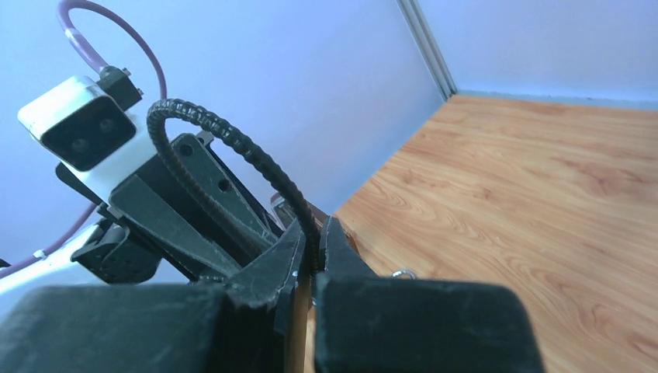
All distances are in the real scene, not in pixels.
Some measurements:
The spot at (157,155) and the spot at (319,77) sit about 0.596 meters from each other.
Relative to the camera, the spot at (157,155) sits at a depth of 0.207 meters.
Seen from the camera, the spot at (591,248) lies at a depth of 0.429 meters.
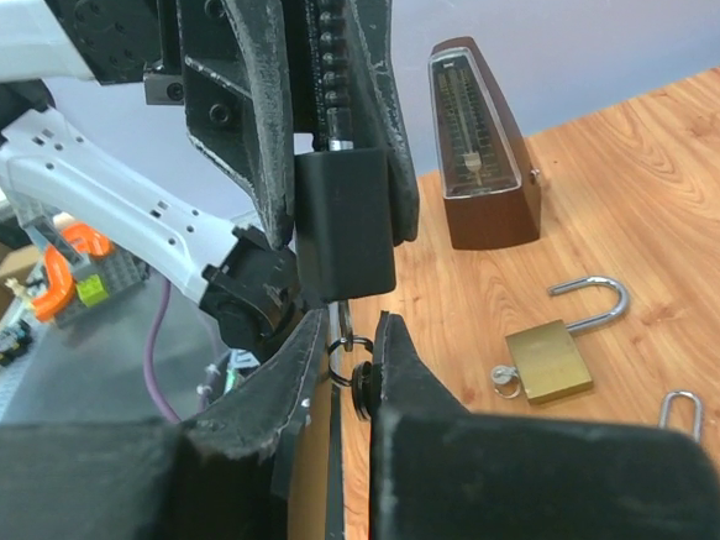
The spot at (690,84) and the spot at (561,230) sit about 0.276 meters from each other.
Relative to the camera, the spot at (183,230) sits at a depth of 0.437 meters.
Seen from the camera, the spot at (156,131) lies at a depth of 0.702 meters.
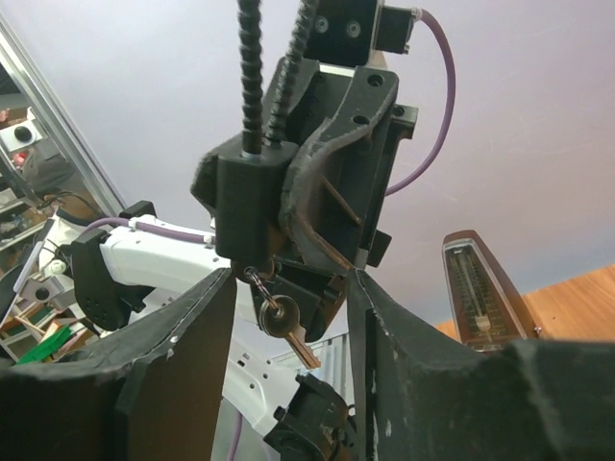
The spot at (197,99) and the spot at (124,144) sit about 0.155 meters from each other.
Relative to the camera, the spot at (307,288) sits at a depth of 0.287 meters.
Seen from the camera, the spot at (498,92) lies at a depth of 0.599 meters.
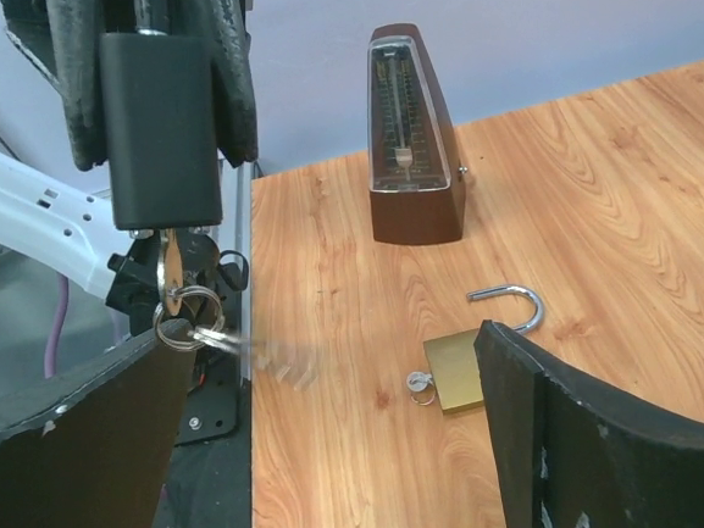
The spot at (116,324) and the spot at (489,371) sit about 0.517 meters from each other.
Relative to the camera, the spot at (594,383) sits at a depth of 0.096 meters.
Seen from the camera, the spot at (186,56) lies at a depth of 0.086 meters.
